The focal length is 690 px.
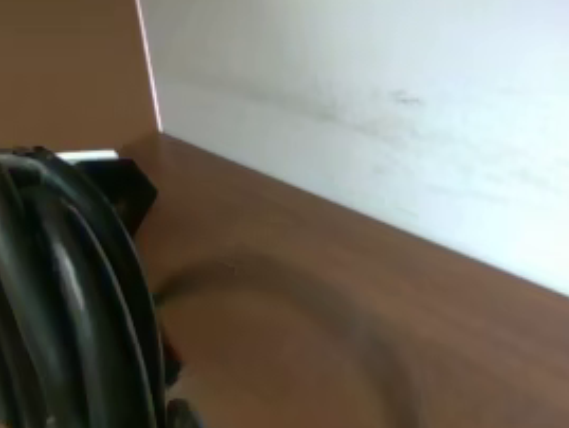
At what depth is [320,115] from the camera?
0.926m

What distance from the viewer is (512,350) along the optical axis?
0.714 metres

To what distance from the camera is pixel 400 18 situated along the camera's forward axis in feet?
2.561

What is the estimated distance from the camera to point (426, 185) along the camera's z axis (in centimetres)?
85.4

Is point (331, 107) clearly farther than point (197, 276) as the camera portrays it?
Yes

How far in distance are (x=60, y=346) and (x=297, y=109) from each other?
0.886 metres

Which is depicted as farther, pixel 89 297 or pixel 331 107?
pixel 331 107

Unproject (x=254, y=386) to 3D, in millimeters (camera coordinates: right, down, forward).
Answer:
(-31, 166, 678)

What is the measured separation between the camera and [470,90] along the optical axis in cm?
75.9

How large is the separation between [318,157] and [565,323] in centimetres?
36.2

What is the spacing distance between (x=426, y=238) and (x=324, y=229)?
0.122 m

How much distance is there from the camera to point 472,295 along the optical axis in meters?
0.788

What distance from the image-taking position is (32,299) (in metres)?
0.079

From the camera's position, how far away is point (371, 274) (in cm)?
82.9

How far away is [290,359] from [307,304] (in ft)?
0.298

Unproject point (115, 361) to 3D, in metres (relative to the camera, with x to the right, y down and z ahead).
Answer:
(-0.019, 0.017, 0.077)

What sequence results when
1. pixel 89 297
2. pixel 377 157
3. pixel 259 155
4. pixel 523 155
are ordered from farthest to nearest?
pixel 259 155 → pixel 377 157 → pixel 523 155 → pixel 89 297

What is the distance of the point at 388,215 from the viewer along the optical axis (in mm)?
913

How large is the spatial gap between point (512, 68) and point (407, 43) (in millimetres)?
119

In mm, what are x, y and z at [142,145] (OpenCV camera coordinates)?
(-247, -120, 1176)

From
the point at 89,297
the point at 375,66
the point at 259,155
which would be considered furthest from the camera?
the point at 259,155

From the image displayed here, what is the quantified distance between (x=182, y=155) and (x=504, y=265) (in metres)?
0.531

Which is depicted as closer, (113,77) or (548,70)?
(548,70)
